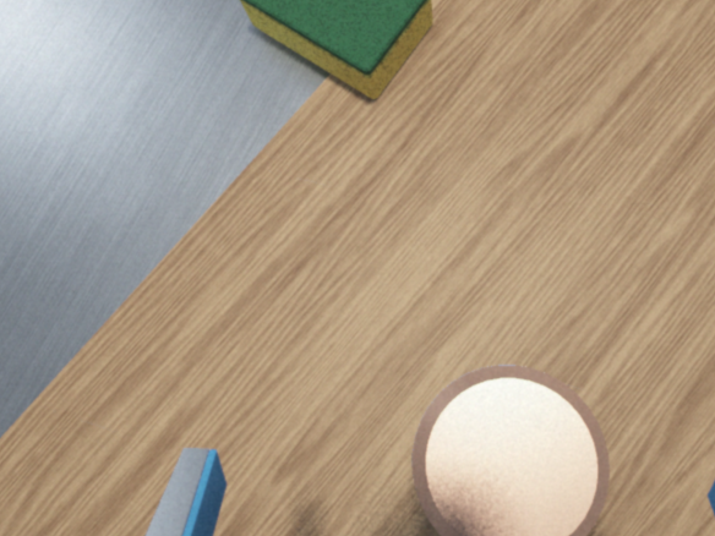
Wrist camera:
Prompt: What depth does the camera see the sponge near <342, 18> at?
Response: around 0.321 m

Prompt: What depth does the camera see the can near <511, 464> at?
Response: around 0.170 m

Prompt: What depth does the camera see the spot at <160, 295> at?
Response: around 0.338 m

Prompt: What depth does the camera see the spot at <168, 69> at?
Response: around 0.367 m

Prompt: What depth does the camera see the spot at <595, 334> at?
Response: around 0.302 m

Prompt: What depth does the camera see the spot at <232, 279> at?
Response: around 0.335 m

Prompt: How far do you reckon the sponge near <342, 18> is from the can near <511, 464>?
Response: around 0.236 m

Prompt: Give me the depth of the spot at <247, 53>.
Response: around 0.362 m

